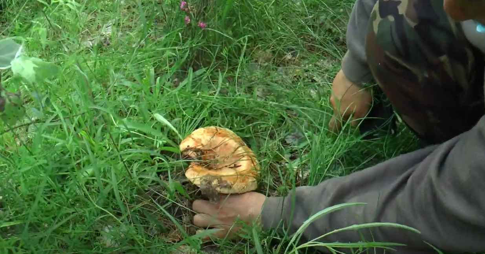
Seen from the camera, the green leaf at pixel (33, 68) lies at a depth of 77.4 cm.
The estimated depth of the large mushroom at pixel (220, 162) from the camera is 108.3 cm.
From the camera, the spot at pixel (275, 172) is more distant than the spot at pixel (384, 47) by 17.4 cm.
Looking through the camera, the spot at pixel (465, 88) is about 95.7 cm away.
